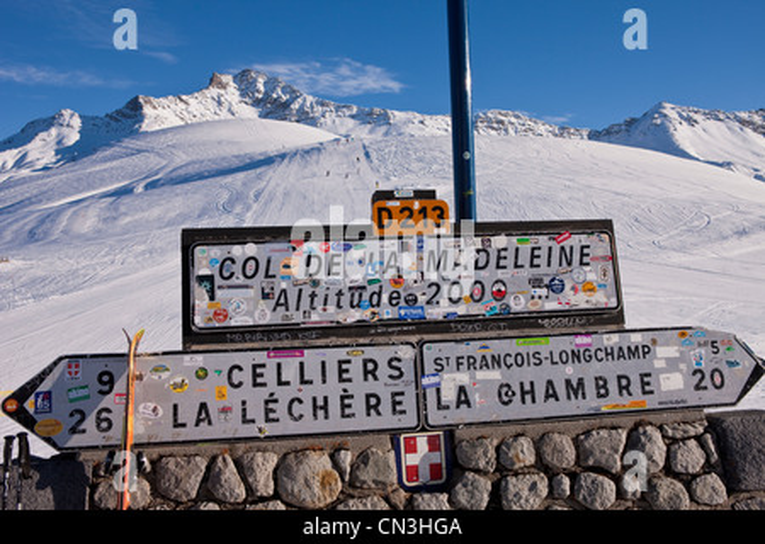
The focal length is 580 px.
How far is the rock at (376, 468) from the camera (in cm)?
353.5
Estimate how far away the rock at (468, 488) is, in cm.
357.6
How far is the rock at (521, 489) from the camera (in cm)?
359.0
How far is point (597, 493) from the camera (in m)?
3.62
